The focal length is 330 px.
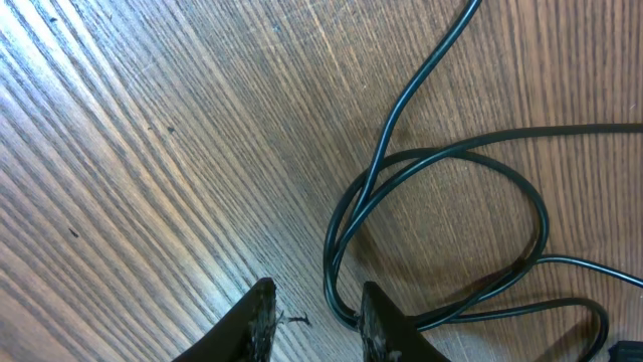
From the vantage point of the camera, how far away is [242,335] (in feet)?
0.203

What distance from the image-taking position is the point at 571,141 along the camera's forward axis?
0.126 metres

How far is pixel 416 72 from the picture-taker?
0.363 ft

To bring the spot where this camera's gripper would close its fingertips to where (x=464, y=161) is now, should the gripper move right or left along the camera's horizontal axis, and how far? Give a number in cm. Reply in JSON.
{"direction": "right", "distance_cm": 5.7}

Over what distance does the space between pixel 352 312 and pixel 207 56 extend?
4.84 inches

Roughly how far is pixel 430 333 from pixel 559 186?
96 mm

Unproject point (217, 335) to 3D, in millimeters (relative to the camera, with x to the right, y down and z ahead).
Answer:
(-20, 29, 62)

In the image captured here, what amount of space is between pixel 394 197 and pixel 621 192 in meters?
0.100

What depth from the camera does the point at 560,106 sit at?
12.0 centimetres

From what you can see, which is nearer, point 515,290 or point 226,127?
point 226,127

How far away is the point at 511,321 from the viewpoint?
172mm

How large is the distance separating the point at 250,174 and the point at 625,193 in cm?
15.9

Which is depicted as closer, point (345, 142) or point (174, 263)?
point (345, 142)

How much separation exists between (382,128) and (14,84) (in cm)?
12.3

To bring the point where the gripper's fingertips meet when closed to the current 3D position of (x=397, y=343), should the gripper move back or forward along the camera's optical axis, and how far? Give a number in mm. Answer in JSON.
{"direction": "back", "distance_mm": 35}

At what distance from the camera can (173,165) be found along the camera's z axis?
0.120 meters

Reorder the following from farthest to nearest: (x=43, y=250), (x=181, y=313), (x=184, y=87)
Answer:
(x=181, y=313)
(x=43, y=250)
(x=184, y=87)

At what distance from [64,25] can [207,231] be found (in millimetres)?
83

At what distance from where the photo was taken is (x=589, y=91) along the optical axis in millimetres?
118

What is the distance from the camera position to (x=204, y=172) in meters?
0.122

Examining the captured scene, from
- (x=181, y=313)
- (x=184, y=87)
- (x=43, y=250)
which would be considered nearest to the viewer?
(x=184, y=87)

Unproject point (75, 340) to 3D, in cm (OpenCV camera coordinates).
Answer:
(-12.1, 7.8, 15.8)

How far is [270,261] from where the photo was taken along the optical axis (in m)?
0.143

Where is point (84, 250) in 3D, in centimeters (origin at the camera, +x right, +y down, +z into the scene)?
(-9.9, 2.9, 13.5)

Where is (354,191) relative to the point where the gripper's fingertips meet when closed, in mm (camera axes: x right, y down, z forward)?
(14, -30, 34)

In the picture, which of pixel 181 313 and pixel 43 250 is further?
pixel 181 313

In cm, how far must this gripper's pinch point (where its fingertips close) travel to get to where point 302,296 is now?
6.3
